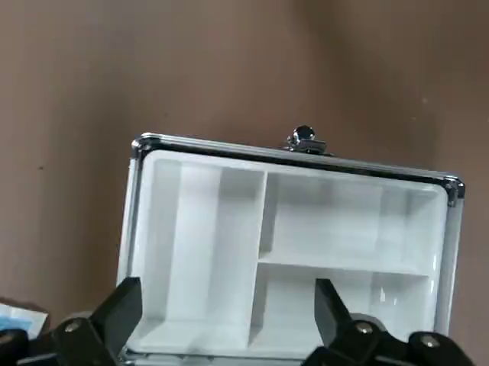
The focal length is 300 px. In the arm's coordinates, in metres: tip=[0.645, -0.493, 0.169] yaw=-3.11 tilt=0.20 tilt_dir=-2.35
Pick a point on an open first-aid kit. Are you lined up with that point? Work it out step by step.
Open first-aid kit: pixel (289, 252)
Where the gripper would land: (221, 249)
Offset right in the image ≈ 0.056 m
Offset up in the image ≈ -0.003 m
Image right, in the arm's axes = (cos(yaw), sin(yaw)) = (cos(-3.11), sin(-3.11)) = (-1.000, -0.032)
Image up, in the arm's axes = (-sin(yaw), cos(yaw)) = (0.032, -1.000)
Move = offset right · image right + offset up · image up = 0.056 · (-1.000, -0.032) + (-0.003) · (0.032, -1.000) = (-0.056, 0.001) m
Target = tip + move = (0.645, -0.493) + (-0.056, 0.001) = (0.589, -0.492) m
Distance to move = √((-0.056)² + 0.001²) = 0.056 m
Lined up (within 0.02 m)? 0.056 ≥ 0.02, so no
